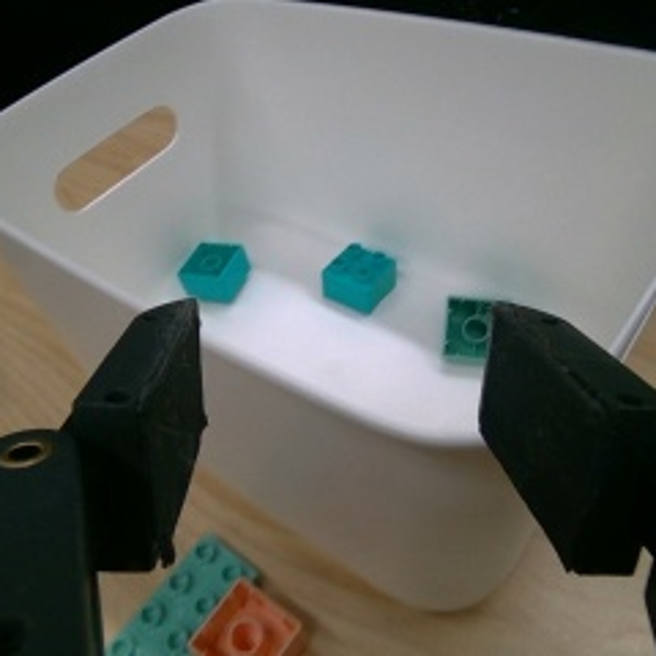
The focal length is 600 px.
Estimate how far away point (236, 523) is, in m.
0.274
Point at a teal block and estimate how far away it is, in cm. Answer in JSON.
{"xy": [362, 269], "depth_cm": 33.1}
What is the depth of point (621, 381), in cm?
7.6
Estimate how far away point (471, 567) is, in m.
0.186
